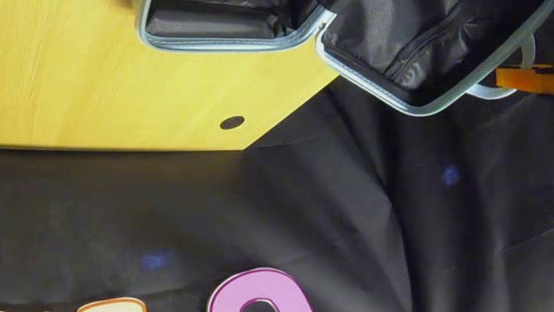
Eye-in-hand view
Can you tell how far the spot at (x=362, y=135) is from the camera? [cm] 104.8 cm
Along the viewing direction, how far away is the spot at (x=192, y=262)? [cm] 63.3 cm
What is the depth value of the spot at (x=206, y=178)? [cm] 74.5 cm
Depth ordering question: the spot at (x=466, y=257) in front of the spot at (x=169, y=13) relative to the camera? No
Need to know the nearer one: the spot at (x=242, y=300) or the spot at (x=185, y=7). The spot at (x=185, y=7)
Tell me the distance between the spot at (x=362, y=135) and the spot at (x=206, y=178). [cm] 53.4 cm
